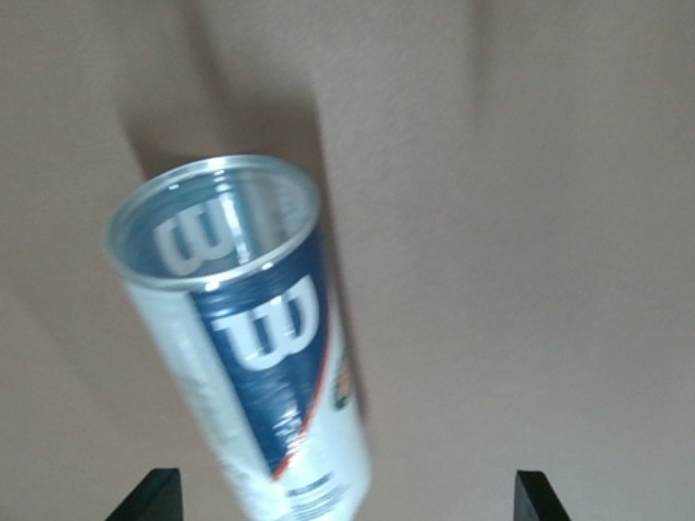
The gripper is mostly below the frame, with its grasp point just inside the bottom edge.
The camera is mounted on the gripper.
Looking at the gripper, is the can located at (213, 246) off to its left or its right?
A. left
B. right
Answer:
A.
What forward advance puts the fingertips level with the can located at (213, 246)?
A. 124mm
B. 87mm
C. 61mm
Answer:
B.
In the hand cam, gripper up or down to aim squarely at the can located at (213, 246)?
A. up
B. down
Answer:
A.
